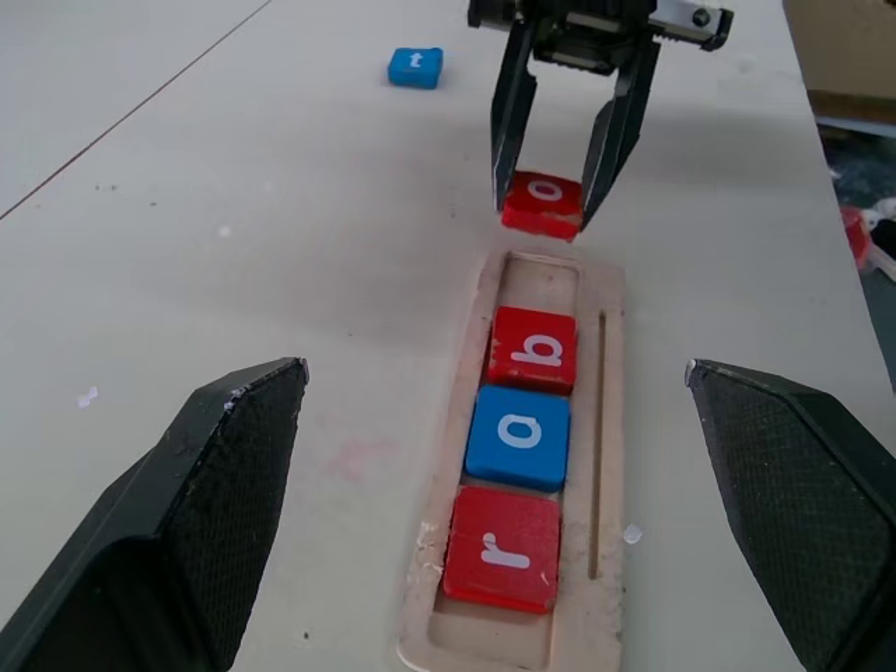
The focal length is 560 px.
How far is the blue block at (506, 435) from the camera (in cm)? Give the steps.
Actual size: about 3.1 cm
Edges: (471, 430), (568, 446)
Apparent size = sqrt((568 - 471)^2 + (446 - 430)^2) = 98 px
Depth = focal length * actual size / apparent size = 560 * 3.1 / 98 = 17.7 cm
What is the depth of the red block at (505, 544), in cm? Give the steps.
Actual size: about 3.1 cm
Edges: (496, 605), (514, 494)
Apparent size = sqrt((514 - 496)^2 + (605 - 494)^2) = 112 px
Depth = focal length * actual size / apparent size = 560 * 3.1 / 112 = 15.5 cm
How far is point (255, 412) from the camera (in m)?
0.079
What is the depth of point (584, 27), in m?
0.205
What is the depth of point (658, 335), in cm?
22.4
